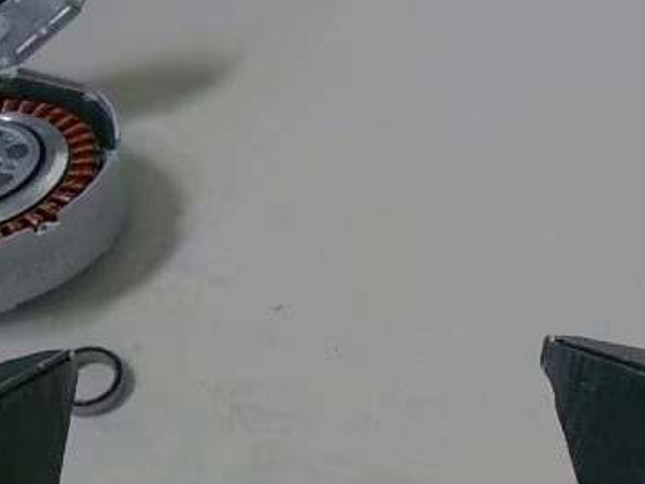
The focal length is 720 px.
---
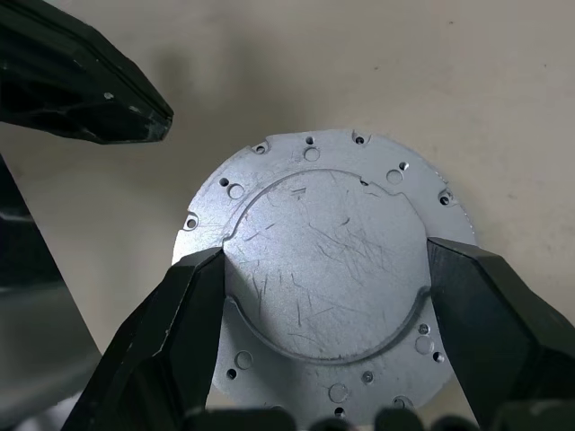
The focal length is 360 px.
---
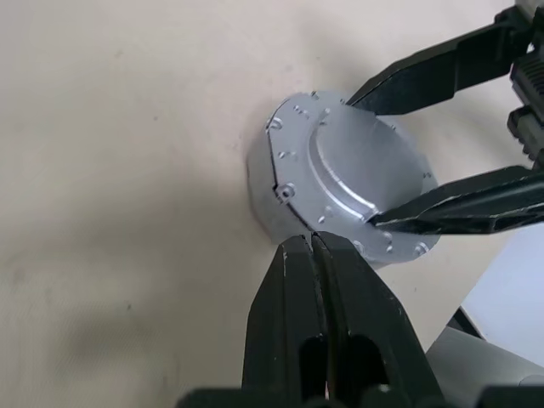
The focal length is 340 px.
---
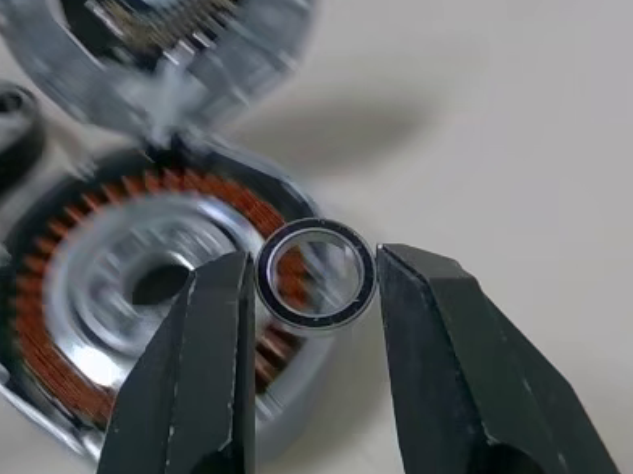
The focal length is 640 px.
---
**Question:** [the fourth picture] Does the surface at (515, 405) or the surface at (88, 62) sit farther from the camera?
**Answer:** surface at (88, 62)

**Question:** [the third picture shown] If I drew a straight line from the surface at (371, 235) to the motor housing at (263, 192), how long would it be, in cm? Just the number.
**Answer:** 4.8

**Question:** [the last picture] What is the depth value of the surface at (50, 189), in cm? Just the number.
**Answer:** 17.5

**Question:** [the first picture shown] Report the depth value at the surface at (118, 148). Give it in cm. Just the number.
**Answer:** 20.8

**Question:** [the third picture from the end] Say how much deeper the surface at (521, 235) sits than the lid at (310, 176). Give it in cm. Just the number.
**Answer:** 2.6

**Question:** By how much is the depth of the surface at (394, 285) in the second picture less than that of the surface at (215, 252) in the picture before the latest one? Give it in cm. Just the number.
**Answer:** 4.6

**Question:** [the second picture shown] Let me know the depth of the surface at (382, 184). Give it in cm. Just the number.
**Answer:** 10.3

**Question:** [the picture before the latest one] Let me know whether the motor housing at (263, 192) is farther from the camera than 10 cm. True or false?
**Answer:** true

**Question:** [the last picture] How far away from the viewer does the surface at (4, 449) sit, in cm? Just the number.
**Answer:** 16.0

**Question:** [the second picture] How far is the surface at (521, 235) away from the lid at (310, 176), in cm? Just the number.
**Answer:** 8.7

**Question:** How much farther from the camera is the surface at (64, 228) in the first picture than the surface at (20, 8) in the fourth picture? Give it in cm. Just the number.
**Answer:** 2.6

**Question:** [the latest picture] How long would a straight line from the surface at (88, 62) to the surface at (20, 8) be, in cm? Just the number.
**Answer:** 2.3

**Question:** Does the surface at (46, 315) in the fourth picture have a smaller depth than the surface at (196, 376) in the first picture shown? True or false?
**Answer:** true

